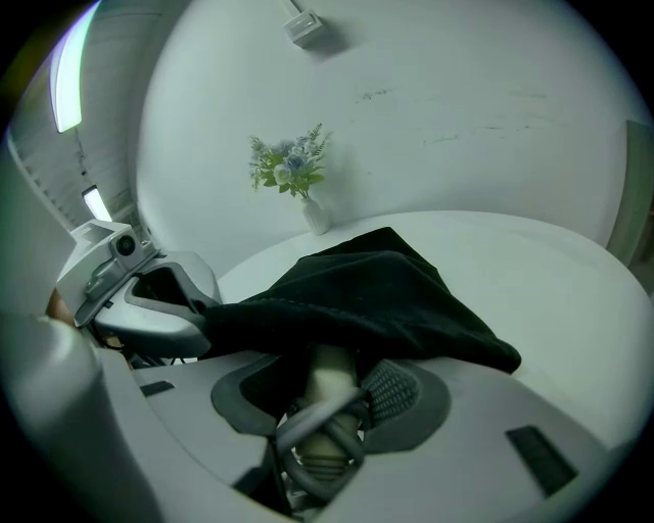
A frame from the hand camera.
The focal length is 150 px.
less depth (the surface at (394, 218) vs the surface at (241, 256)): The surface at (394, 218).
the surface at (309, 177) depth value: 0.34 m.
camera proximity the surface at (386, 150) vs the surface at (246, 279): The surface at (386, 150).
